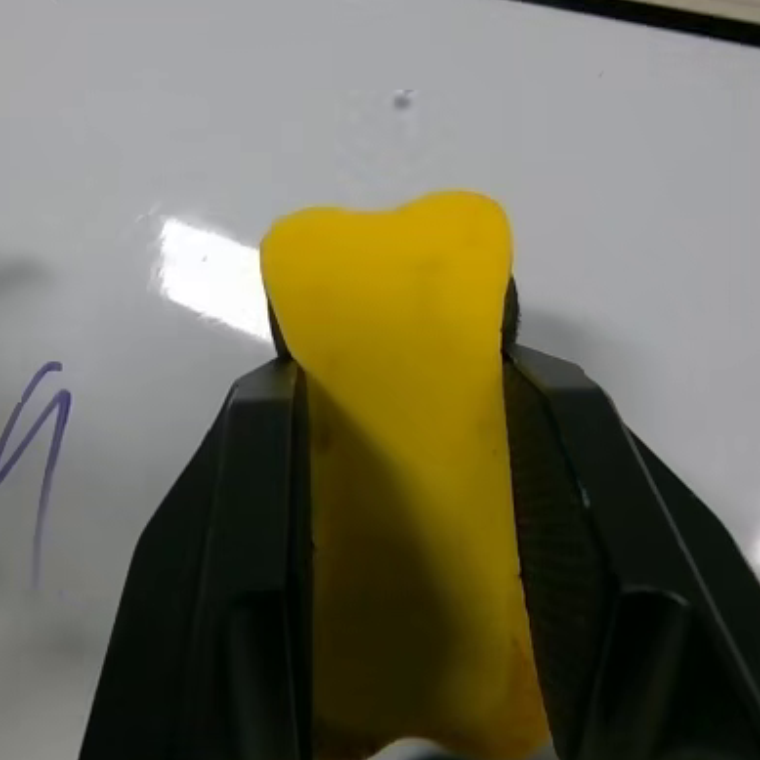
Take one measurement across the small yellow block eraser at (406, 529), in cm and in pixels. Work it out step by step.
Real span ≈ 6.2 cm
Edges: (383, 211), (421, 735)
Span in pixels = √((421 − 383)² + (735 − 211)²) = 525 px
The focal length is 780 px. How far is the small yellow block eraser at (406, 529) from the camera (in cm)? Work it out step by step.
Depth = focal length × real span / span in pixels = 780 × 6.2 / 525 = 9.2 cm
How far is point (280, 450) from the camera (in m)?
0.075
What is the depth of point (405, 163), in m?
0.147
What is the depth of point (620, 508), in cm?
6.7
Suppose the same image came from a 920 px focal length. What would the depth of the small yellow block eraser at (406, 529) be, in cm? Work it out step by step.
Depth = focal length × real span / span in pixels = 920 × 6.2 / 525 = 10.9 cm
